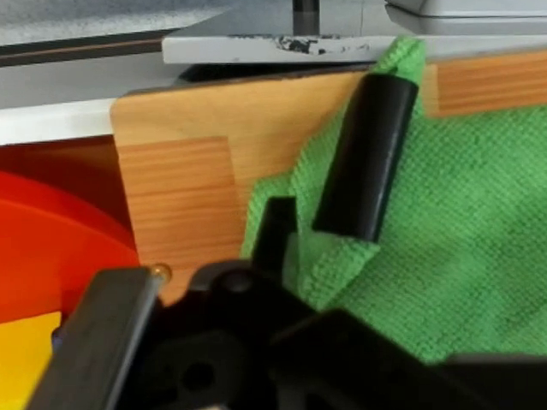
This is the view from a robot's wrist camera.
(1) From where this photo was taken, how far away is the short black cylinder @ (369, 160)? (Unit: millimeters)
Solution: 193mm
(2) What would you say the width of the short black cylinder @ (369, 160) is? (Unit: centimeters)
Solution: 2.0cm
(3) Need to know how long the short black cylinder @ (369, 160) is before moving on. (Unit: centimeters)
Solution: 5.2cm
